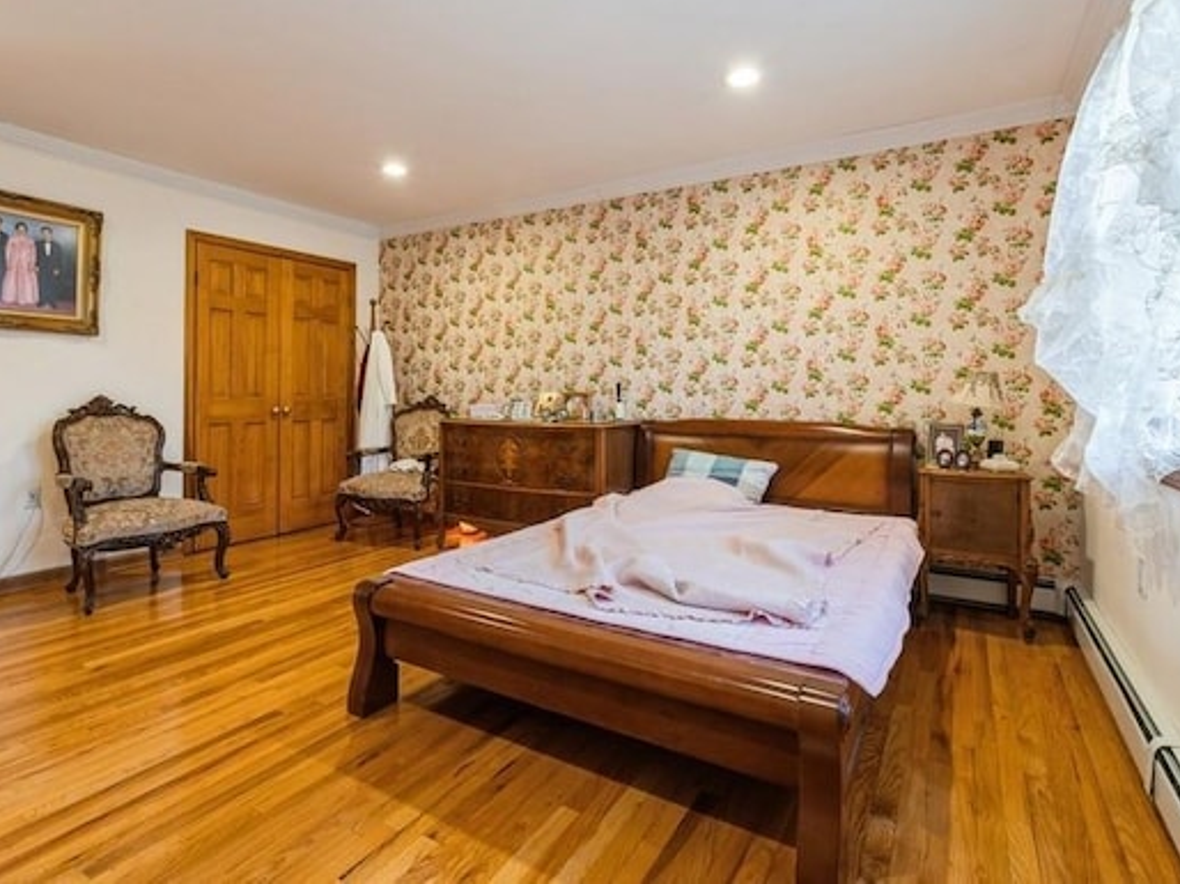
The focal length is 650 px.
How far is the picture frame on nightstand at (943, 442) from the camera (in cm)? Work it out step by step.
Edges: (945, 421), (945, 468)
Real size ~ 23.1 cm
Size in pixels = 468 - 421 = 47 px
Distance from the camera = focal length * real size / size in pixels = 650 * 23.1 / 47 = 319.5 cm
